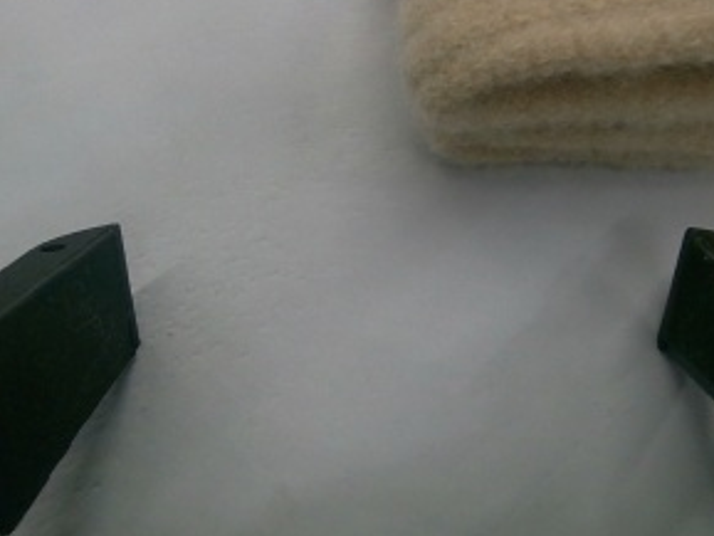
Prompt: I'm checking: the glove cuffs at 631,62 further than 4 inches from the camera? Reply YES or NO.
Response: NO.

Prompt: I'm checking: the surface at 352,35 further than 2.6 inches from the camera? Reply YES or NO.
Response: YES.

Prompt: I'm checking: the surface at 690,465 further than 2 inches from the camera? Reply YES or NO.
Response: YES.

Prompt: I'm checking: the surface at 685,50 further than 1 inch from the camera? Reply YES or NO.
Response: YES.

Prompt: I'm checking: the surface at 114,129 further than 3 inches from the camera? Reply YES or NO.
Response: YES.

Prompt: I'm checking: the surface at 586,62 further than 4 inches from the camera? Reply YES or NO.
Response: NO.

